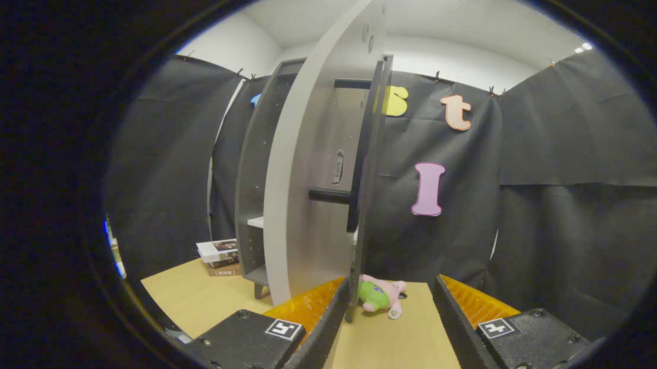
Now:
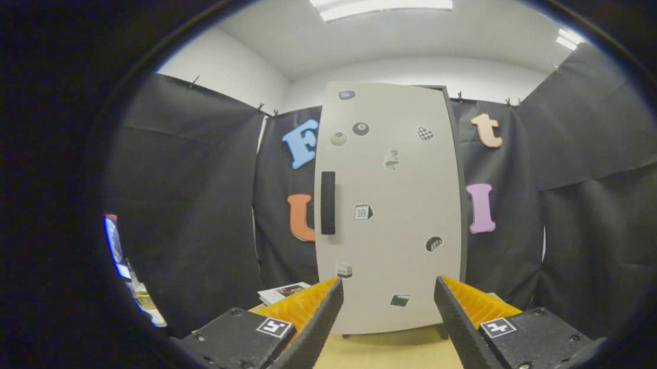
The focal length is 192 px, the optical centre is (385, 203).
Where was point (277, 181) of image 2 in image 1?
[237, 139]
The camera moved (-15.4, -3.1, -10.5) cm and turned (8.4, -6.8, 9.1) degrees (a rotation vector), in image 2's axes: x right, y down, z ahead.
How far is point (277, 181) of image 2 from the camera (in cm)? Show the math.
Match in image 1: (237, 139)
Lens distortion: too large to triangulate
Depth ≈ 115.1 cm
